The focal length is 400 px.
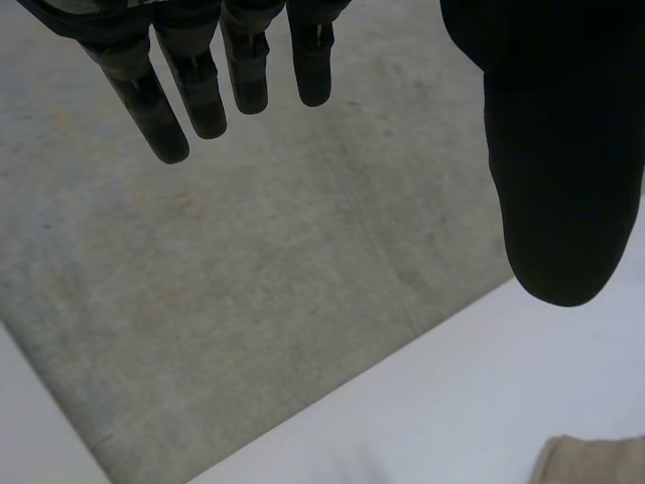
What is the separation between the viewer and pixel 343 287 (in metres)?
0.69

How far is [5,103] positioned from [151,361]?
0.44 meters

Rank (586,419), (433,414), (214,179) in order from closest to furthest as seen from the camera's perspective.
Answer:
(586,419)
(433,414)
(214,179)

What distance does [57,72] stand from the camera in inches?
23.15

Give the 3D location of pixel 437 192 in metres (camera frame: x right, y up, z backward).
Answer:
(0.208, 0.097, -0.720)

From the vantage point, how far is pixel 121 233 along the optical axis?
0.62 metres

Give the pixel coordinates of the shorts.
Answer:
(595, 458)

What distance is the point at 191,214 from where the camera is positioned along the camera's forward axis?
2.083ft

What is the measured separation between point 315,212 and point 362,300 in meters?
0.18

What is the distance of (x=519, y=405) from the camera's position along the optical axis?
0.45 m

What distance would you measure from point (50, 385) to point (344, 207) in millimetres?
546

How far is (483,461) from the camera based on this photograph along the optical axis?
403 mm

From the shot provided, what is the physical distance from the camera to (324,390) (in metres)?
0.70

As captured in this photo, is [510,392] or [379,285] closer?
[510,392]

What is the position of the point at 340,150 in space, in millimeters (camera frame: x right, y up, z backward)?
(29, 162, -678)

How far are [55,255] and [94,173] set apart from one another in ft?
0.45

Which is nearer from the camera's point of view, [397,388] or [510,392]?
[510,392]

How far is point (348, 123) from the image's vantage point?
2.226 feet
